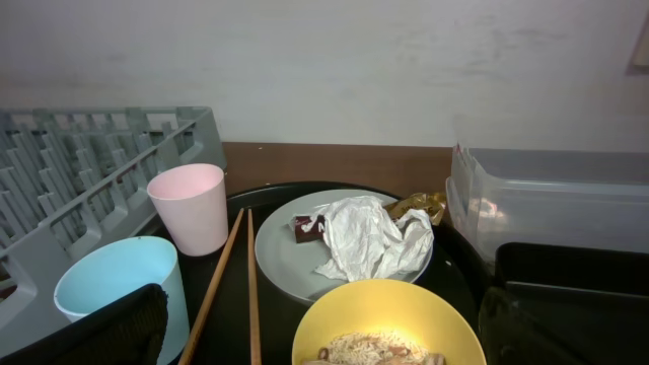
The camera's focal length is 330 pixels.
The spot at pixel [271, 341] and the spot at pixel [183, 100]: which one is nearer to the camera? the spot at pixel [271, 341]
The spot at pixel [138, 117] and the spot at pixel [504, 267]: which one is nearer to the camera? the spot at pixel [504, 267]
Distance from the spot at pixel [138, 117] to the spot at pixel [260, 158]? approx. 22.4cm
